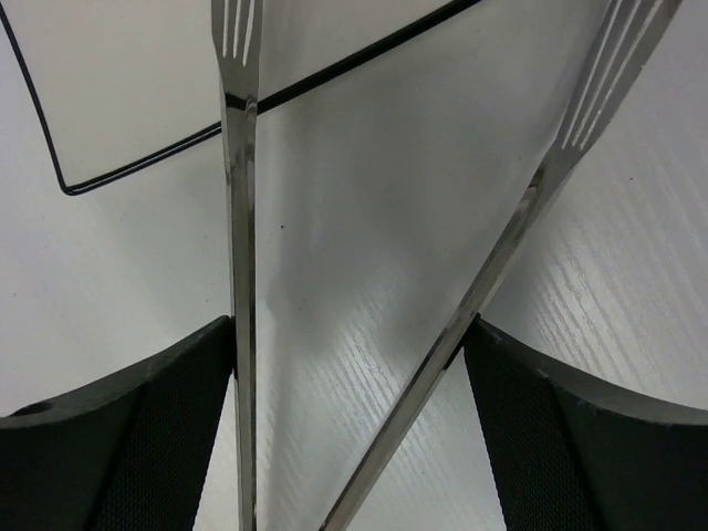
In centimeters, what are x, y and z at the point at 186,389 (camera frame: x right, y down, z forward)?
(-4.2, 3.1, 10.8)

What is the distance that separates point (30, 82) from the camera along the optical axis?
0.552 ft

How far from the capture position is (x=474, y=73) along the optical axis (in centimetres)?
13.4

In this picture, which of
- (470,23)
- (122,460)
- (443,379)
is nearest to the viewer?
(122,460)

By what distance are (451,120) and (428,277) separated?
0.172 feet

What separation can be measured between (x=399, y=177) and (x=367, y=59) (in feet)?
0.129

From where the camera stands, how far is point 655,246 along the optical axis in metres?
0.132

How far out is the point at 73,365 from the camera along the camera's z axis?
0.641 feet

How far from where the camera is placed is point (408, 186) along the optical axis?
0.146m

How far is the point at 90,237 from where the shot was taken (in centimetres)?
17.9

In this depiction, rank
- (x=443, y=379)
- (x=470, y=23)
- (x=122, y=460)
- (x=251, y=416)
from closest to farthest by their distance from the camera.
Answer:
(x=122, y=460)
(x=470, y=23)
(x=443, y=379)
(x=251, y=416)

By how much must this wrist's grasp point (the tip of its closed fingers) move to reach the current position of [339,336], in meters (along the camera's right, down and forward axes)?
(-0.003, 0.006, 0.013)

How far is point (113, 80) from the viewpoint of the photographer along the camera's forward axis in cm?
15.5

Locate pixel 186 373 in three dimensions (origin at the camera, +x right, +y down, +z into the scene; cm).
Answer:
(-4.2, 2.7, 10.8)

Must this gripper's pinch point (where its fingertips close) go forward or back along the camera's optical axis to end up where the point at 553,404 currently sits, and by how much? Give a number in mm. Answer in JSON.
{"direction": "back", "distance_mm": 65}

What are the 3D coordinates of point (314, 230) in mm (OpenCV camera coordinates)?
(-13, -13, 156)

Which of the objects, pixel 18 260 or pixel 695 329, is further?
pixel 18 260

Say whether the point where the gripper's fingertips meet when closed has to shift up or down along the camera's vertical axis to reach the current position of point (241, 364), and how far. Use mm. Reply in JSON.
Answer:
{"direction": "down", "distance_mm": 19}

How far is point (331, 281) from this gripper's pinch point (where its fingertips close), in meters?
0.019

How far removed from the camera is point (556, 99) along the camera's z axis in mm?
130

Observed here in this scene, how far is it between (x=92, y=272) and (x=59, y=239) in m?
0.021

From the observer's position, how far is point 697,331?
134mm

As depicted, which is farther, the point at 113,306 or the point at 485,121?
the point at 113,306

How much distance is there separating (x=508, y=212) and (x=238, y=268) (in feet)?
0.326

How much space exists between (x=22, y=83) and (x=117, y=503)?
17.5 cm

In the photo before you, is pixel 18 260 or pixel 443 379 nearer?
pixel 443 379

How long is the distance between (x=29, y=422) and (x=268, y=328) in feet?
0.344
